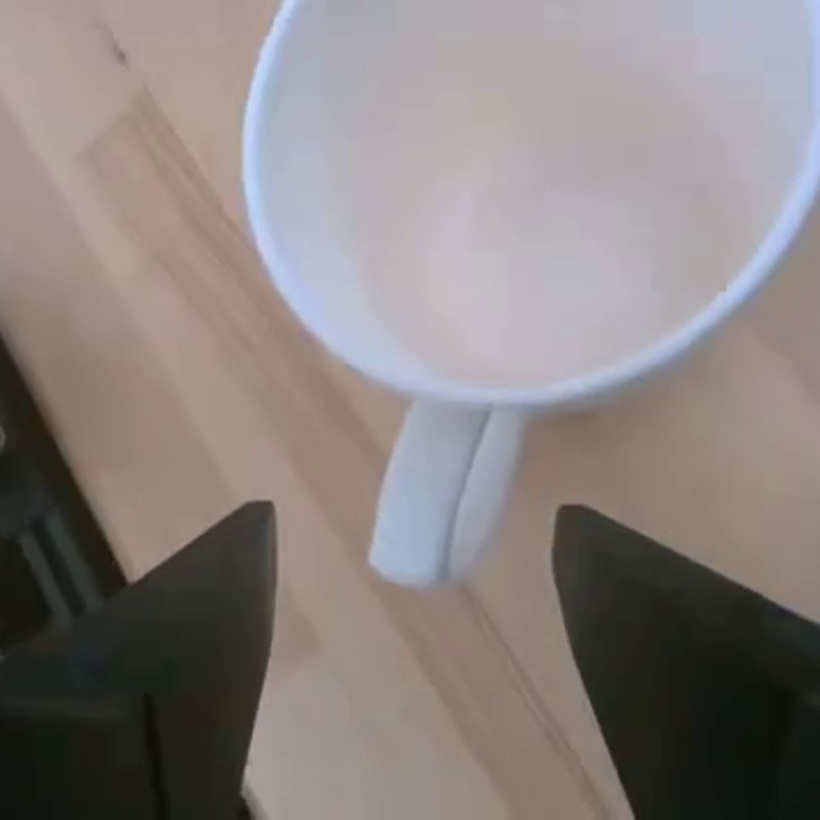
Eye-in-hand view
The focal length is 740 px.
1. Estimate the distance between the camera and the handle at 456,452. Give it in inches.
approx. 4.7 inches
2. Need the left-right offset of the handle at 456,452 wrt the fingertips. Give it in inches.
right by 0.2 inches
